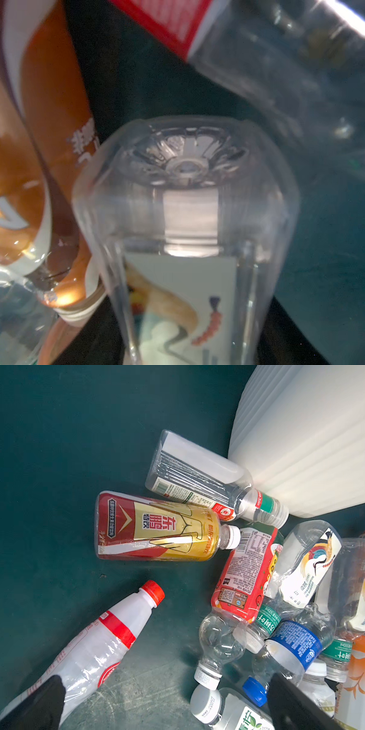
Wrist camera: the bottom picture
Right now, the bin @ (351,444) is ten inches from the gripper tips.
